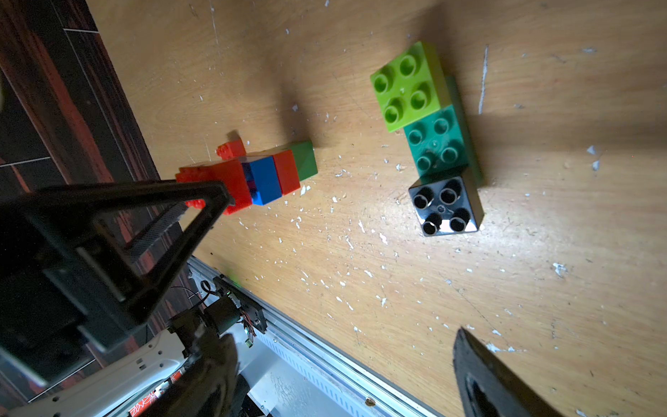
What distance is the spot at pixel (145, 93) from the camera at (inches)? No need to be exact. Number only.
19
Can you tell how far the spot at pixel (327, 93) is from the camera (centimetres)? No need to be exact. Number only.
20
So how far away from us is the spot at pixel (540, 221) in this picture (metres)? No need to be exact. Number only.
0.14
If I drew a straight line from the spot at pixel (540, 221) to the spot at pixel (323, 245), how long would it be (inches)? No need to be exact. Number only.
8
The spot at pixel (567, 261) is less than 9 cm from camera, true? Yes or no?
No.
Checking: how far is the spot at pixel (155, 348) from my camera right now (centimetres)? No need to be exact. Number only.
41
